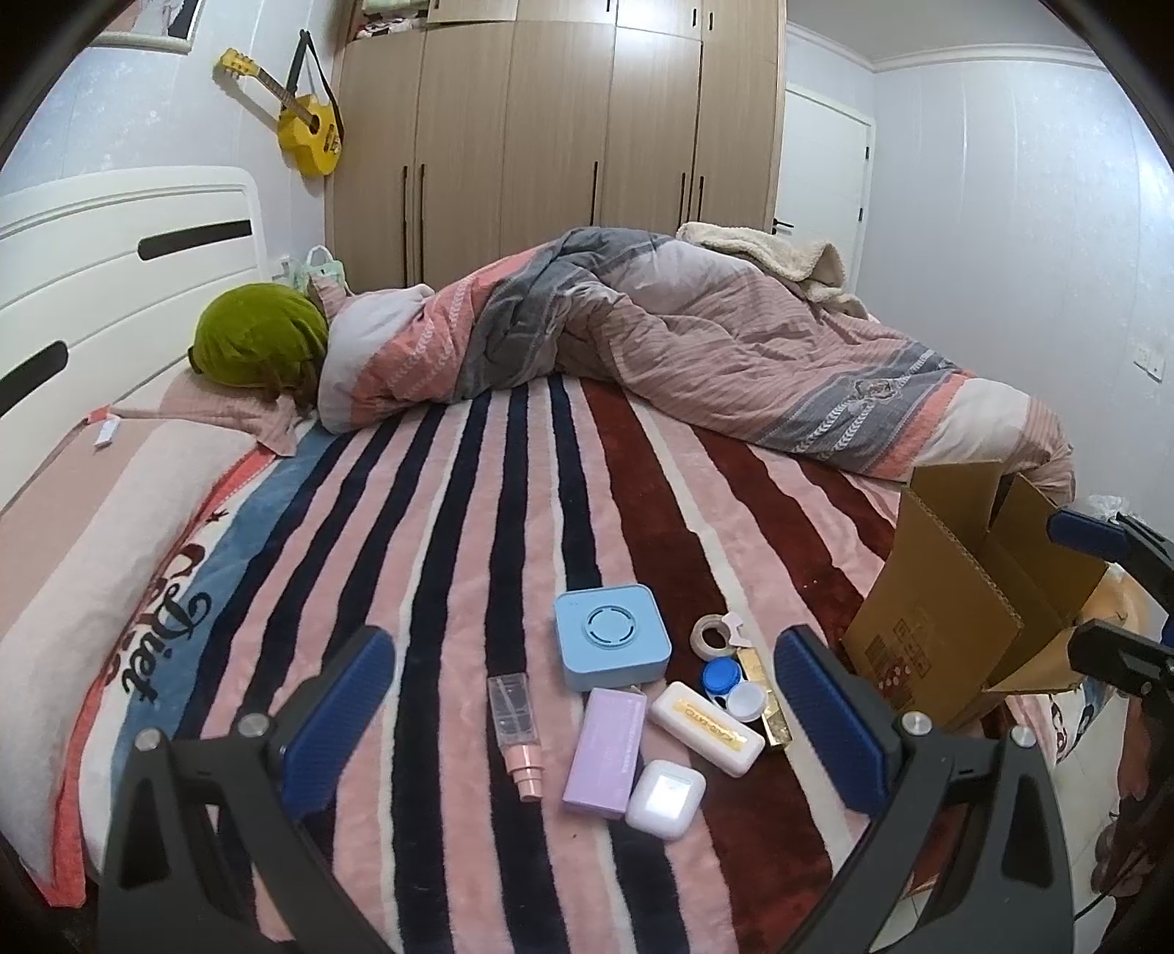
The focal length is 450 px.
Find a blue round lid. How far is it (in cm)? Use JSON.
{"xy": [723, 674], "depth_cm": 31.0}
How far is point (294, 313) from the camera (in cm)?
57.9
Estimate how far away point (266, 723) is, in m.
0.064
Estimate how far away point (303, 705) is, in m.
0.071
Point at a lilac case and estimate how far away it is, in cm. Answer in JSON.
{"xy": [601, 776], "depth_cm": 23.3}
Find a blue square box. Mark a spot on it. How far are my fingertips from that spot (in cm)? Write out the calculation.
Where the fingertips would meet: pixel (583, 613), depth ~ 13.1 cm
Blue square box: pixel (613, 637), depth ~ 32.2 cm
Forward = object depth - fingertip depth = 32.2 - 13.1 = 19.1 cm
Right of the fingertips ~ 2.2 cm
Down from the fingertips ~ 6.9 cm
Straight-line distance = sqrt(forward**2 + right**2 + down**2) = sqrt(19.1**2 + 2.2**2 + 6.9**2) = 20.4 cm
